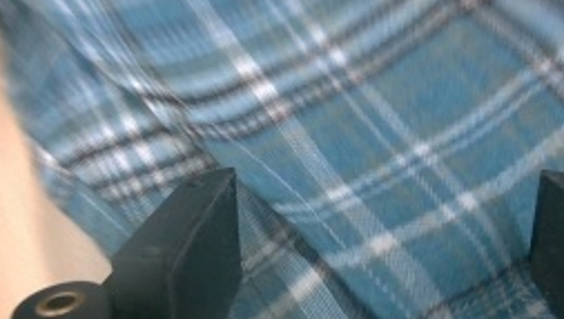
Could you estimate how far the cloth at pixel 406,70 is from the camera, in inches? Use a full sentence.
The range from the camera to the cloth at pixel 406,70 is 5.1 inches.

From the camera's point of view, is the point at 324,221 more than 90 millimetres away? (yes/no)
yes

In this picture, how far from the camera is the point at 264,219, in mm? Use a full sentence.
Relative to the camera, the point at 264,219 sits at a depth of 131 millimetres.

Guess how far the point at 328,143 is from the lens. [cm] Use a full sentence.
Measured from the camera, the point at 328,143 is 12.8 centimetres away.

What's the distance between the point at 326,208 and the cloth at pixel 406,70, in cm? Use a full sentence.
The distance from the point at 326,208 to the cloth at pixel 406,70 is 4.3 centimetres.

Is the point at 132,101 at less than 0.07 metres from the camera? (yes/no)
no

